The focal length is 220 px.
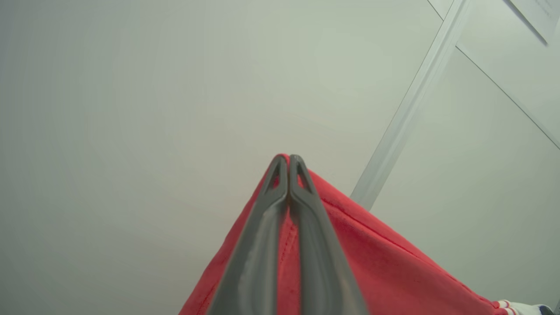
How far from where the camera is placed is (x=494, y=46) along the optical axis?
1.861 ft

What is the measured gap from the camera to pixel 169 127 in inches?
14.26

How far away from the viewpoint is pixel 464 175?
0.603 m

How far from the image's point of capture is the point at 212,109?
38.7cm

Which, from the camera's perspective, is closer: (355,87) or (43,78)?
(43,78)

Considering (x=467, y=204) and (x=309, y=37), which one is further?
(x=467, y=204)

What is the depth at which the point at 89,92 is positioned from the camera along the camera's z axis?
0.318 meters

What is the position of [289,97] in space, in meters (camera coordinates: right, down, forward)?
(0.021, -0.108, 0.430)

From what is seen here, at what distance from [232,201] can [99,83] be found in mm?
290

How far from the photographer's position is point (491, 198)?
2.151 feet

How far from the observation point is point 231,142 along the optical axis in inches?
15.88

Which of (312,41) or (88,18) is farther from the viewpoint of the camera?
(312,41)

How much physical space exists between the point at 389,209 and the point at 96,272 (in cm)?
62.3

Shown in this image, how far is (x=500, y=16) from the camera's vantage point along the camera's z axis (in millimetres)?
562

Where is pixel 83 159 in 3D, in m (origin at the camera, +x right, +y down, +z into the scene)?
(-0.306, 0.012, 0.322)

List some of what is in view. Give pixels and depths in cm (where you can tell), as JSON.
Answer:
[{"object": "garment", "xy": [385, 262]}, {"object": "light frame strip", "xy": [406, 110], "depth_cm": 51.3}]

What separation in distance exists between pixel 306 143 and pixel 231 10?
28.6 cm

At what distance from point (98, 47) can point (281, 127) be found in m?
0.327
